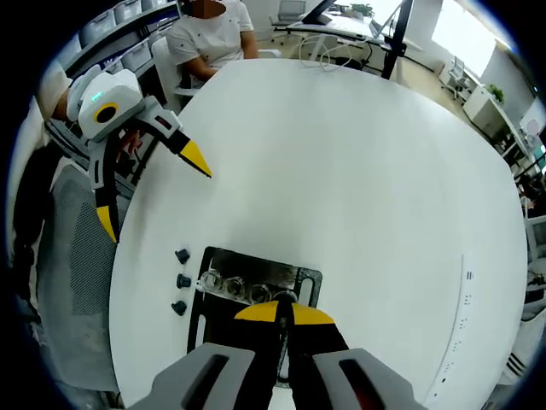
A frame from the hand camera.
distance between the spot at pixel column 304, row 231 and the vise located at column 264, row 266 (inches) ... 2.8
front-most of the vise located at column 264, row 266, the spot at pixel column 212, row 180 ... vise located at column 264, row 266
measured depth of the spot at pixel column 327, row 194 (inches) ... 8.8
